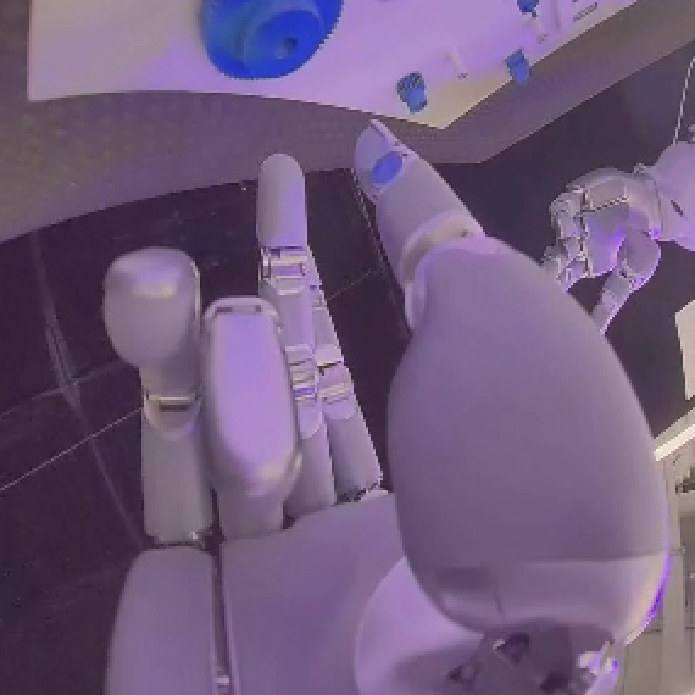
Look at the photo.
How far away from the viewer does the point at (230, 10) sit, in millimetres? 91 mm.
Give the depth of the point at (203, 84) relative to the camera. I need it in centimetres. 14 cm.
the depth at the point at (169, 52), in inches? 4 in.
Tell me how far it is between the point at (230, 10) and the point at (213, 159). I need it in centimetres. 13 cm.
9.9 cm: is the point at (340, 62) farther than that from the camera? Yes.
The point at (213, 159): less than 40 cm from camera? Yes.
